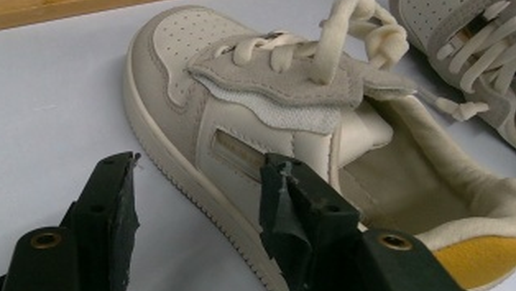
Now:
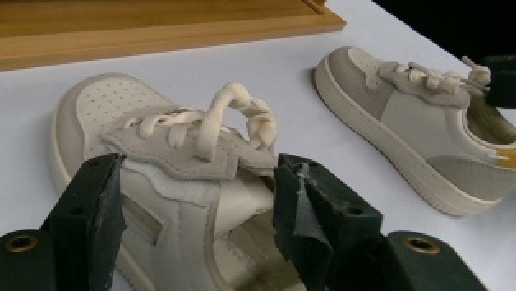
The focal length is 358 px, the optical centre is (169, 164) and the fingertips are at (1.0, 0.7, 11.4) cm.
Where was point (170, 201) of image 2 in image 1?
[281, 132]
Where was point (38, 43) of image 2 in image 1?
out of view
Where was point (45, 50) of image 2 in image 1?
out of view
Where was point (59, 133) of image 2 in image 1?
[137, 73]
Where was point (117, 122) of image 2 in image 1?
[203, 54]
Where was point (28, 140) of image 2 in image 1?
[102, 85]
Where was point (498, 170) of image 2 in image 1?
out of view
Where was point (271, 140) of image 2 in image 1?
[401, 55]
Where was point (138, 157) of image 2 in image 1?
[237, 85]
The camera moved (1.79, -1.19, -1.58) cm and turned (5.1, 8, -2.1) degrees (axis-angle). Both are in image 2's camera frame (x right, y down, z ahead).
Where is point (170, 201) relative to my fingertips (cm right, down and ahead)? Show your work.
In image 1: (281, 132)
Lens distortion: small
Corrected for the turn = (281, 132) rotated by (-5.1, -8, 2.1) degrees = (228, 168)
Parallax in x = 228 - 170 = 58 px
Pixels from centre = 228 - 169 = 59 px
Depth = (focal length × move right - pixels from centre × move ahead) / parallax = (358 × 1.79 - 59 × (-1.58)) / 58 = (640.82 - (-93.22)) / 58 = 734.04 / 58 = 12.7 cm
Right of the camera = (x - centre x) × depth / focal length = (170 - 169) × 12.7 / 358 = 0.0 cm
Down from the camera = (y - centre y) × depth / focal length = (201 - 164) × 12.7 / 358 = 1.3 cm
From the fingertips = (right, down, depth) - fingertips = (0.0, 1.3, 12.7) - (1.0, 0.7, 11.4) = (-1.0, 0.6, 1.3) cm
If I closed now, would that point be between the fingertips? maybe
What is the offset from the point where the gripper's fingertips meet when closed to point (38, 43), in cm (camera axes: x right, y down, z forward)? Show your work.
In image 1: out of view, so can't triangulate
Depth ≈ 22.8 cm
Right of the camera = (x - centre x) × depth / focal length = (38 - 169) × 22.8 / 358 = -8.3 cm
Down from the camera = (y - centre y) × depth / focal length = (43 - 164) × 22.8 / 358 = -7.7 cm
From the fingertips = (right, down, depth) - fingertips = (-8.3, -7.7, 22.8) - (1.0, 0.7, 11.4) = (-9.3, -8.4, 11.4) cm
If I closed now, would that point be between the fingertips? no
